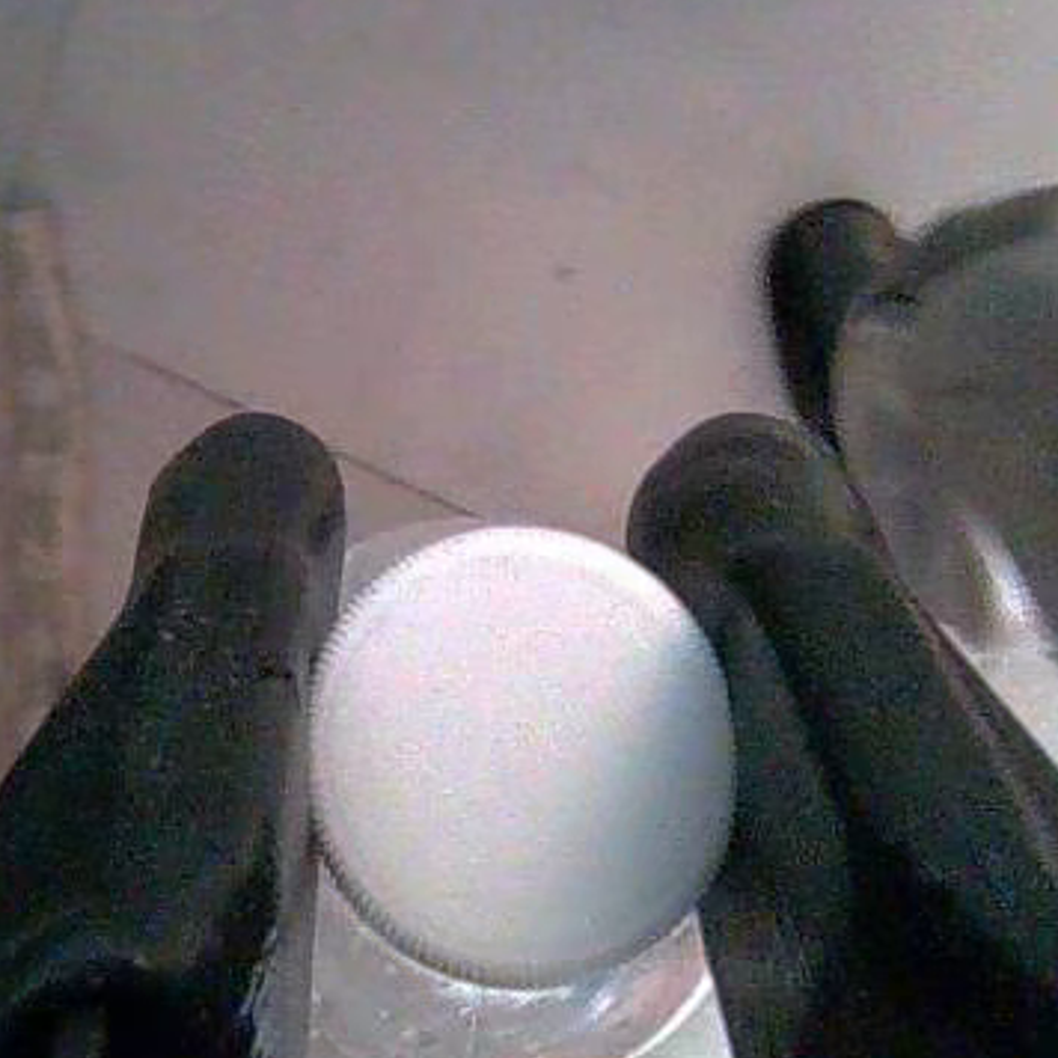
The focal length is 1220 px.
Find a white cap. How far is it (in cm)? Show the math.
Pixel: (524, 720)
Endpoints: (523, 527), (523, 985)
Apparent size = 985 - 527 = 458 px
Real size: about 2.8 cm
Depth = focal length * real size / apparent size = 1220 * 2.8 / 458 = 7.5 cm
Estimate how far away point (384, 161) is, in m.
0.629
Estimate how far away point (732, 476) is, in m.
0.088
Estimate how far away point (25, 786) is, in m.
0.065
